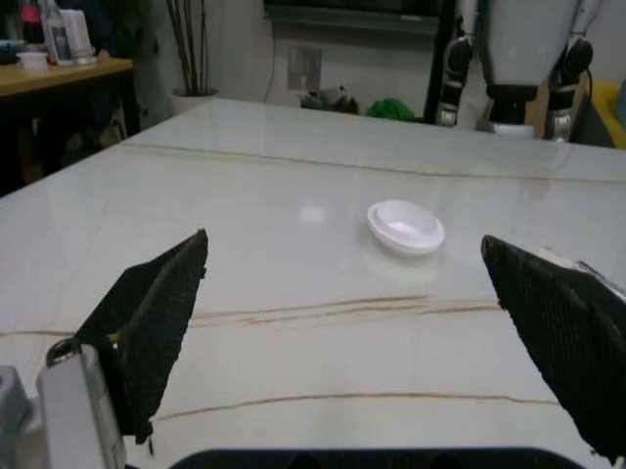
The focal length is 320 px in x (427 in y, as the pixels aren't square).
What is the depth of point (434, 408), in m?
0.233
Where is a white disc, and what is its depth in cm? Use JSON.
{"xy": [406, 225], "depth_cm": 41.9}
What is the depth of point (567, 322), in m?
0.081
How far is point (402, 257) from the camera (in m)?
0.374
